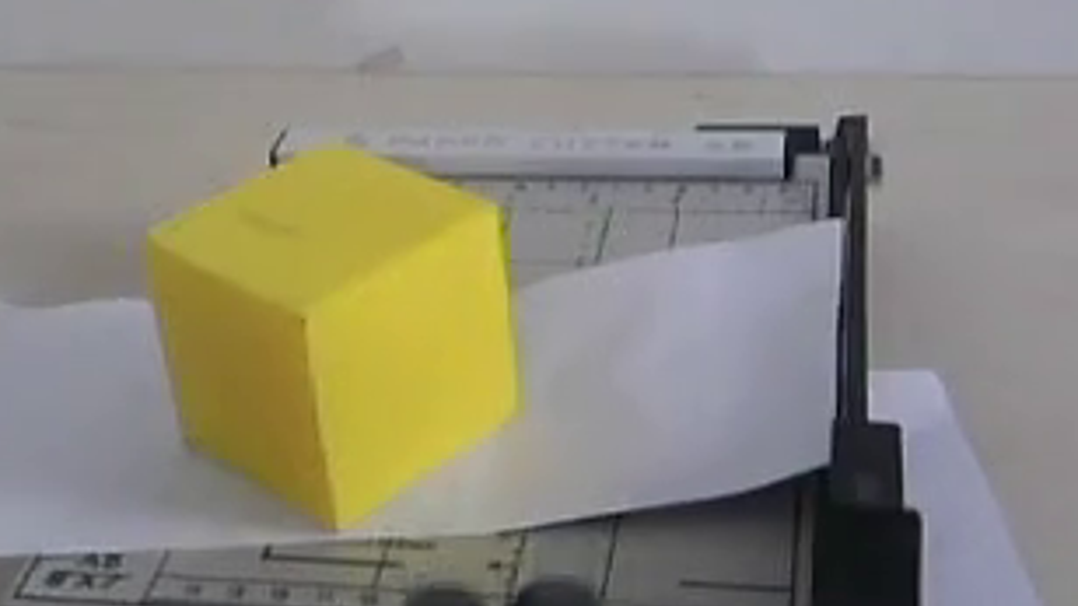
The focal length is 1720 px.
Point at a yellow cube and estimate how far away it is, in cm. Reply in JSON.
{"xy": [327, 299], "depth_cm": 37.2}
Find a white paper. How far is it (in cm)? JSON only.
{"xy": [677, 369], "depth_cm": 43.5}
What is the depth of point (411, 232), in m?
0.40
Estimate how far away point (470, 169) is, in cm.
54.5
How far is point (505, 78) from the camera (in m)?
0.69
